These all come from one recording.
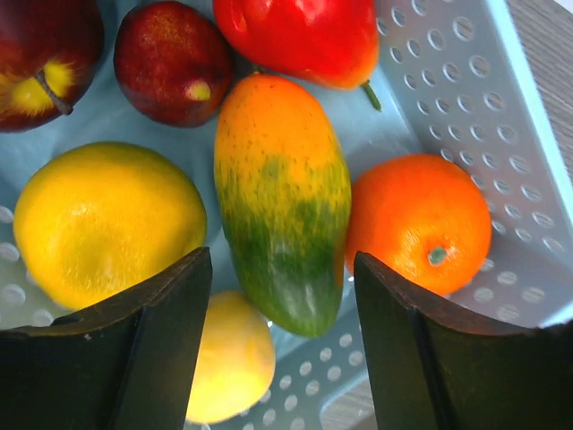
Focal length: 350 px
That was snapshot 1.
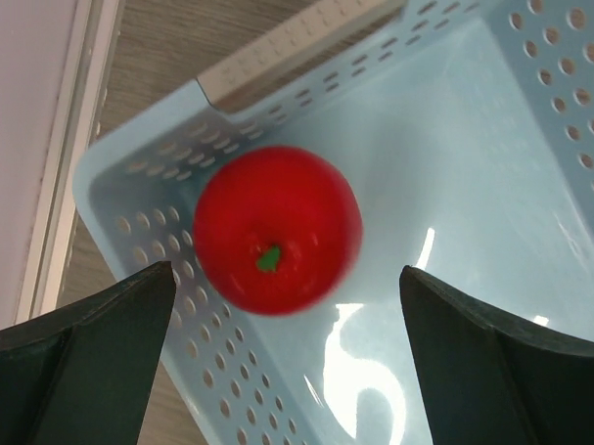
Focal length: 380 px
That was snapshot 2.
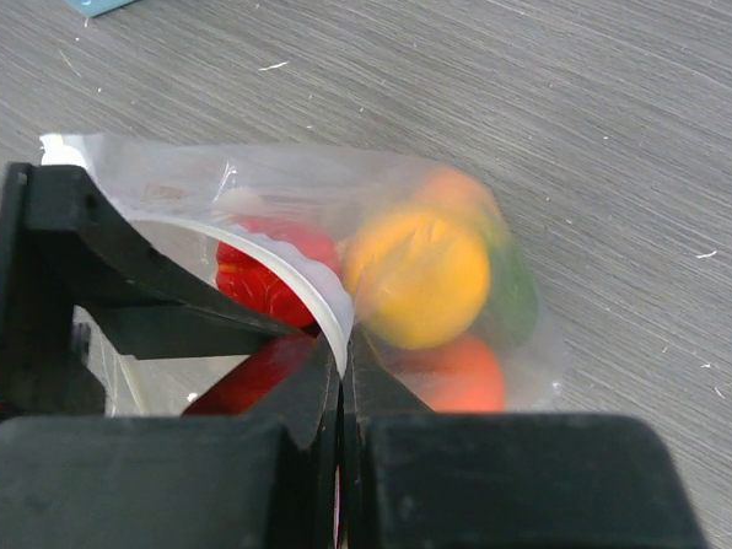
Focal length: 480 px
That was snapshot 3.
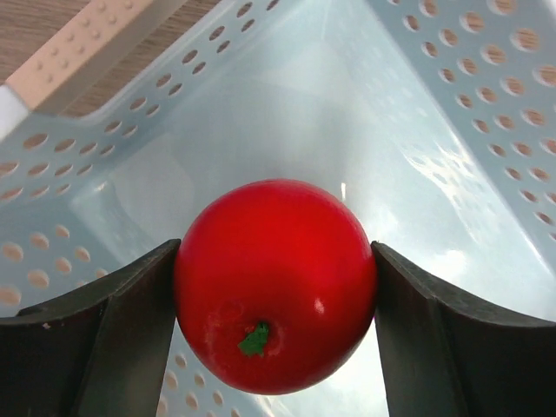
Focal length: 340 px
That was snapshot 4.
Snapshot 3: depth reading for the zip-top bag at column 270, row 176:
15 in.
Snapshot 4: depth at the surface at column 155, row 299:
4 in.
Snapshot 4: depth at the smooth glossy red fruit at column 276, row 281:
4 in.
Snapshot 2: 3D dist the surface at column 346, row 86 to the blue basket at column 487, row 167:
3 in.
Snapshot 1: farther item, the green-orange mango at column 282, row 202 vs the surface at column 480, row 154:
The surface at column 480, row 154.
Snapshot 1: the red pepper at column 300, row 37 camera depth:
5 in.
